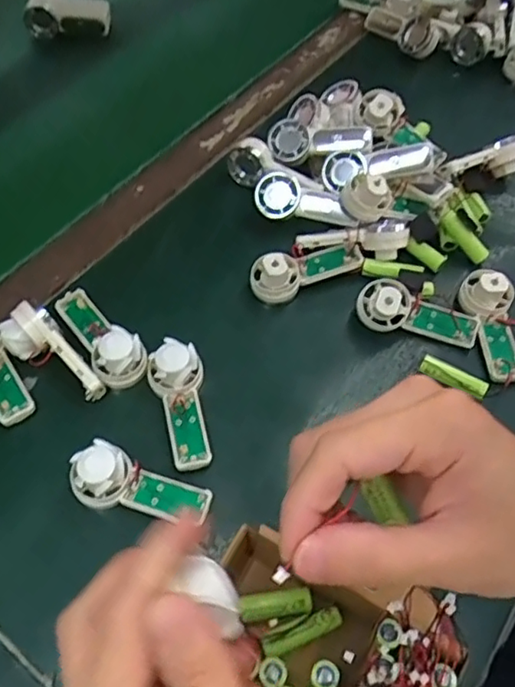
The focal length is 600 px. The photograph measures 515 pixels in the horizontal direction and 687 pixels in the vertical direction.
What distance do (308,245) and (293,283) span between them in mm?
39

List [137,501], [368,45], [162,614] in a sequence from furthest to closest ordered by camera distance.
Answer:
[368,45] → [137,501] → [162,614]

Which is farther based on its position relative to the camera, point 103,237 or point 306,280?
point 103,237

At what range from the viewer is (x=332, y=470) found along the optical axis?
0.207 metres

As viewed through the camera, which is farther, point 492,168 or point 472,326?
point 492,168

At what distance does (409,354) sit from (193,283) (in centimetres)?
18.8

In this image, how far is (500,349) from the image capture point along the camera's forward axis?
470 mm

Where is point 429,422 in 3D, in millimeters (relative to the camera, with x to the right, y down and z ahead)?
(58, 27, 205)

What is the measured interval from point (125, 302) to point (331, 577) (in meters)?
0.360

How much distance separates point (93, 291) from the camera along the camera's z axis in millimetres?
517

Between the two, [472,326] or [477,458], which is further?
[472,326]

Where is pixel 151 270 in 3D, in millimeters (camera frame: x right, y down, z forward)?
(-92, -63, 514)

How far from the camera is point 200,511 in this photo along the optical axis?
0.387 meters

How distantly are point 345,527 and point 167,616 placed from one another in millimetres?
66

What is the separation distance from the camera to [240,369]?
1.694 feet

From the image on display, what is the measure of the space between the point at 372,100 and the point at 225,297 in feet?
0.731

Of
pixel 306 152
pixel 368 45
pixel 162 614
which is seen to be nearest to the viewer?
pixel 162 614

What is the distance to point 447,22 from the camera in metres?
0.638

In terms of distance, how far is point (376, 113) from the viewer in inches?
21.19

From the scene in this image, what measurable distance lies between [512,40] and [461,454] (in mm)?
581

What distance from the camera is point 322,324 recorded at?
503 millimetres

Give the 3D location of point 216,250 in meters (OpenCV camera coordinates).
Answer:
(-0.035, -0.080, 0.514)

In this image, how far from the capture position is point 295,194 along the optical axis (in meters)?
0.514
